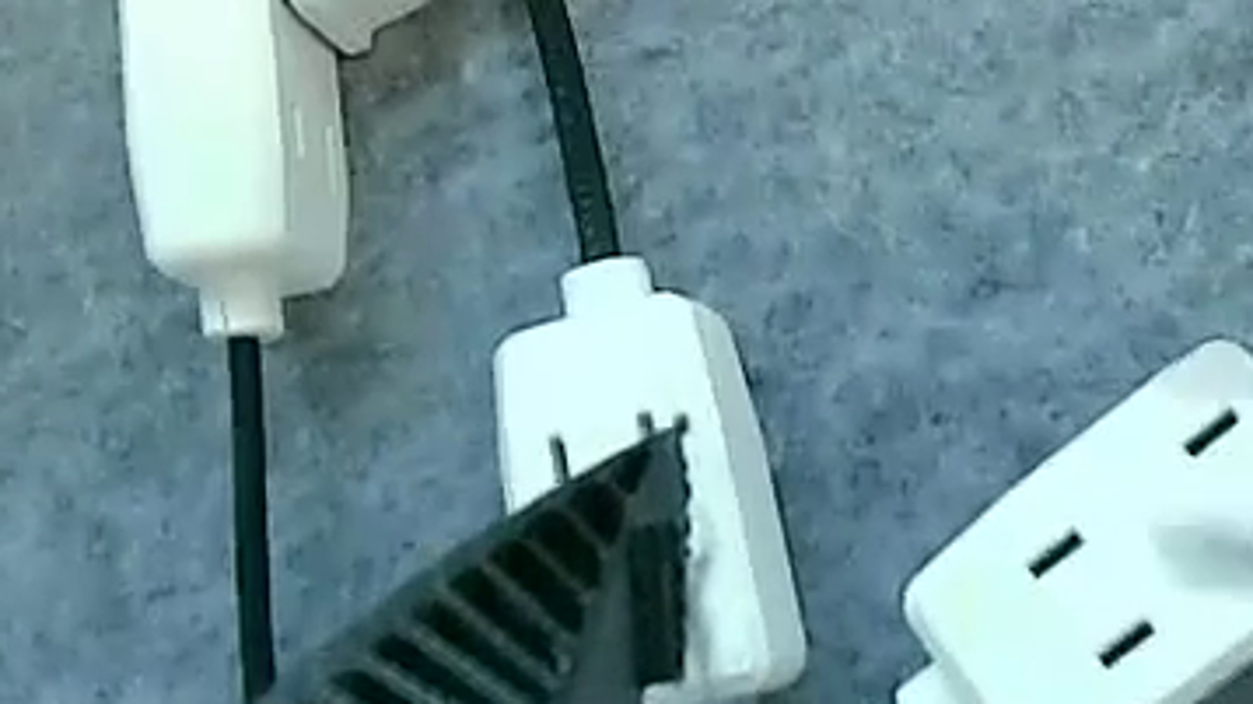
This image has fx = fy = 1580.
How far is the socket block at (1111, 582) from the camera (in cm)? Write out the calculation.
Physical size ≈ 3.1 cm
Endpoints: (1029, 476), (1201, 698)
Apparent size = √((1201 − 1029)² + (698 − 476)²) = 281 px
Distance = focal length × physical size ÷ apparent size = 1580 × 3.1 ÷ 281 = 17.4 cm
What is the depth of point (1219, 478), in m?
0.181
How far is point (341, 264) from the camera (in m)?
0.240
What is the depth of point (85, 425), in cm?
25.5
